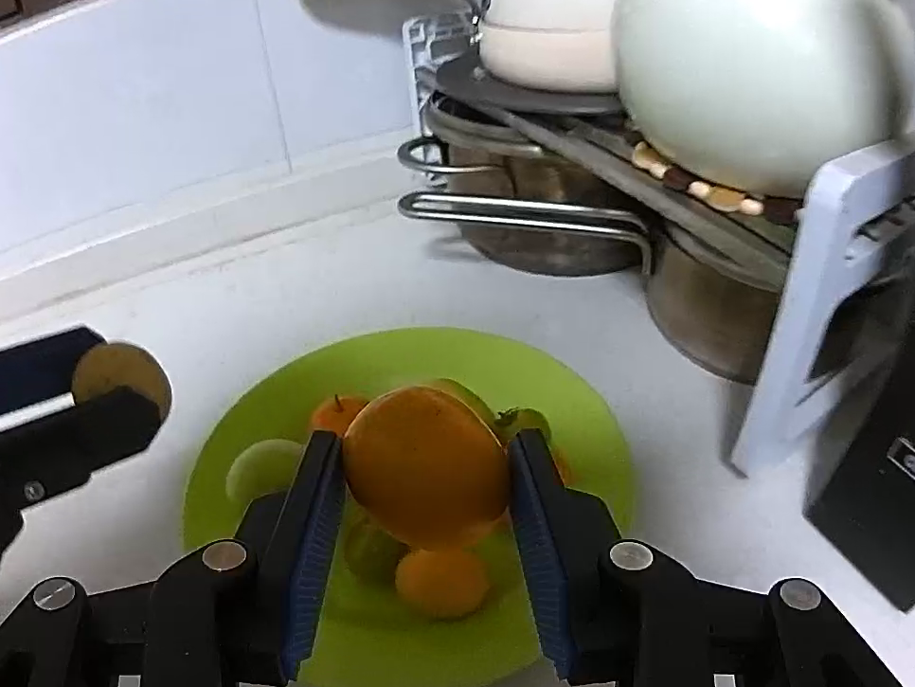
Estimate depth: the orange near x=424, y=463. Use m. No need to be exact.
0.11m

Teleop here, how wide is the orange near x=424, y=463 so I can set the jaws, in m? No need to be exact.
0.03m

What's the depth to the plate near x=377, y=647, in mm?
204mm

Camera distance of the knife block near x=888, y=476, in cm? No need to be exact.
18cm

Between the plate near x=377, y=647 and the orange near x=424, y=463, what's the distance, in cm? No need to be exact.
15cm

